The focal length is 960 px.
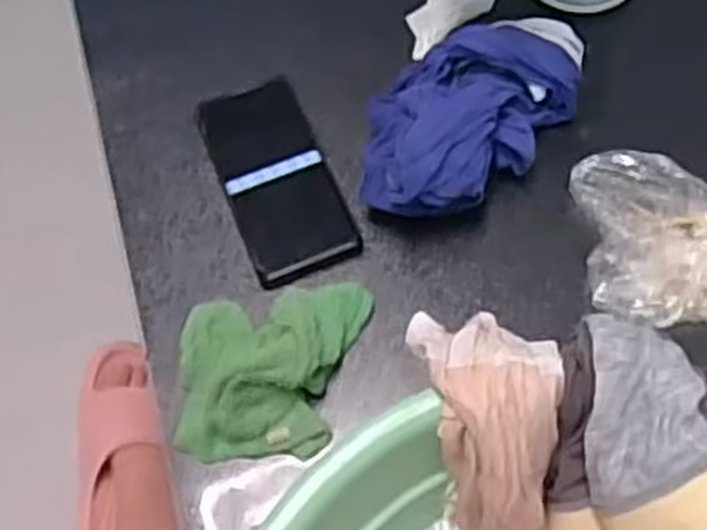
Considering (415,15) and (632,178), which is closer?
(632,178)

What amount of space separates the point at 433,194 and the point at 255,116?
0.18 metres

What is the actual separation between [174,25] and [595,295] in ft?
1.34

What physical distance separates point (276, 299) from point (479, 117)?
0.610 ft

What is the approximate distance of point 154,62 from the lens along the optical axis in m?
0.78

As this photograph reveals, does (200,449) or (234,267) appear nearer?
(200,449)

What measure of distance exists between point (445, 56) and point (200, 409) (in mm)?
289

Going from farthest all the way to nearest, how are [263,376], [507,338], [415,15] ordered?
1. [415,15]
2. [263,376]
3. [507,338]

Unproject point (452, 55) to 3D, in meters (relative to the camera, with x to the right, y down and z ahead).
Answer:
(0.070, -0.149, 0.672)

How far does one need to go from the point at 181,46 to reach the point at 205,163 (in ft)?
0.39

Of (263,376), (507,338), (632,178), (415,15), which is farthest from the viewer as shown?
(415,15)

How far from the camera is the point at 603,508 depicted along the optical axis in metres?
0.48

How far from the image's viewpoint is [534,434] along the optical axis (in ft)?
1.61

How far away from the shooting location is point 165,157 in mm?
737

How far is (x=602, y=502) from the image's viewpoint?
0.48m

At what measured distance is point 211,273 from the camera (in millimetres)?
692

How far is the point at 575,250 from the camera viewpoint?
671 mm

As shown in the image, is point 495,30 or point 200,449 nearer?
point 200,449

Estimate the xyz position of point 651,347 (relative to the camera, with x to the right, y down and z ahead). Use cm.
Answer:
(15.3, 4.3, 48.5)

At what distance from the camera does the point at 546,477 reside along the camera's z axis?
0.51 m

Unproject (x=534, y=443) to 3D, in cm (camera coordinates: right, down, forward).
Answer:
(9.3, 9.1, 49.3)

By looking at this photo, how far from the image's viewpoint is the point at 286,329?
633 mm

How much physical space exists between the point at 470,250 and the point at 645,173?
13.8 centimetres
